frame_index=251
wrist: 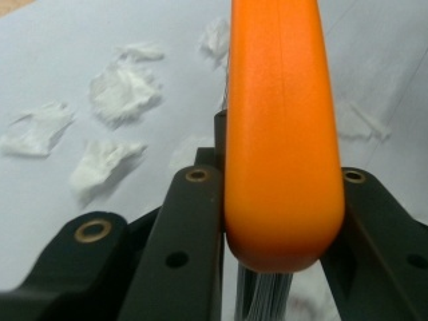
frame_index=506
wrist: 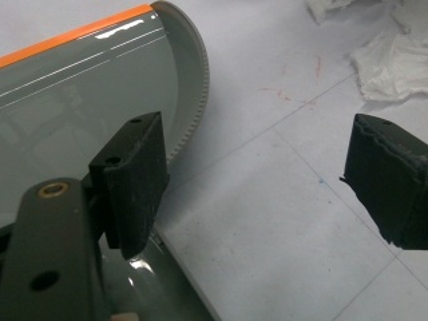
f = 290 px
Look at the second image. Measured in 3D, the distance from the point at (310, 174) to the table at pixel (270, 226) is 3.7 centimeters.
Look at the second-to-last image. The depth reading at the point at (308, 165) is 7.0 centimeters.
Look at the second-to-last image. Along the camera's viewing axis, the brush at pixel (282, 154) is 7.1 centimeters out.
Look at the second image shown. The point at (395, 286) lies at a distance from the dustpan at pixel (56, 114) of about 20.1 centimeters.
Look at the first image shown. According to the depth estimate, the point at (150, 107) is 24.4 centimeters from the camera.
